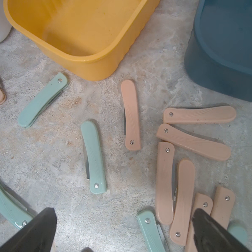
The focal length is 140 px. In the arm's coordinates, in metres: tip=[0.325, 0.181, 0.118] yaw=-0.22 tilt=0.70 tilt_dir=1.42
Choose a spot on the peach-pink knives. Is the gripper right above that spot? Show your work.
Peach-pink knives: at (182, 196)
Spot straight below the gripper: (127, 189)
Error right in the image ≈ 0.072 m
Error up in the image ≈ -0.005 m
Image right, in the arm's axes = (cos(yaw), sin(yaw)) = (cos(-0.22), sin(-0.22)) = (0.976, -0.218)
Image up, in the arm's axes = (-sin(yaw), cos(yaw)) = (0.218, 0.976)
Move = error right × image right + error up × image up = 0.072 × (0.976, -0.218) + (-0.005) × (0.218, 0.976) = (0.069, -0.021) m
Target = tip + move = (0.325, 0.181) + (0.069, -0.021) = (0.394, 0.160) m
Distance to move = √(0.069² + (-0.021)²) = 0.072 m
Lined up (within 0.02 m)? 0.072 ≥ 0.02, so no
